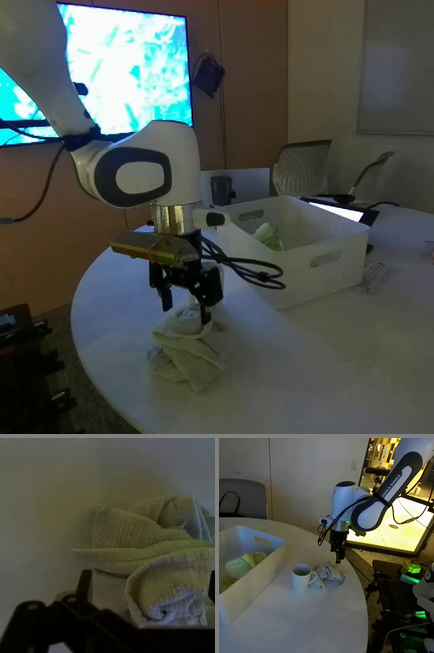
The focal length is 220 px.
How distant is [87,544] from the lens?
0.257m

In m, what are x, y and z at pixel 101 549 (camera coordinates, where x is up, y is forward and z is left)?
(-0.004, 0.229, 0.006)

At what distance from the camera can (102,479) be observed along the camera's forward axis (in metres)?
0.251

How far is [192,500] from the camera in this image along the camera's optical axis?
220 millimetres

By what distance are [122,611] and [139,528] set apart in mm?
94

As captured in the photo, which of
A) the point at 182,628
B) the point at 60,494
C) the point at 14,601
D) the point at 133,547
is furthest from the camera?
the point at 14,601

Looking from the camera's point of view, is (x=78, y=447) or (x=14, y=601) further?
(x=14, y=601)

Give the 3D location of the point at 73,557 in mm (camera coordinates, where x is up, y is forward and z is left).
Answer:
(-14, 275, 42)

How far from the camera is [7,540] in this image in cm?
27.5

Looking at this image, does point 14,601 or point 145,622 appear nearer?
point 145,622

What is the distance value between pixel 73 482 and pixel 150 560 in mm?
127

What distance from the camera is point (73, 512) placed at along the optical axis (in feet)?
0.859

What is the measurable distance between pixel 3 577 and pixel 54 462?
0.159m

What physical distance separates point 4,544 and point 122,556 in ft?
0.506

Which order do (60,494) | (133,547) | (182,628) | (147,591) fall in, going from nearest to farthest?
(182,628) → (147,591) → (133,547) → (60,494)

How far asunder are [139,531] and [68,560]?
0.333 ft

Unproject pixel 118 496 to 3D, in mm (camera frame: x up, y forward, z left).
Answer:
(57, 254, -12)

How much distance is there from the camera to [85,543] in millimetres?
262

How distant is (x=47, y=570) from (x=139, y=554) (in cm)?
12.6

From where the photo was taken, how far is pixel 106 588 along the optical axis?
246mm

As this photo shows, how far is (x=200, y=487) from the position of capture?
246 millimetres

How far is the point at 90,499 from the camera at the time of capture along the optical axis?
257 mm

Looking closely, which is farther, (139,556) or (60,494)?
(60,494)
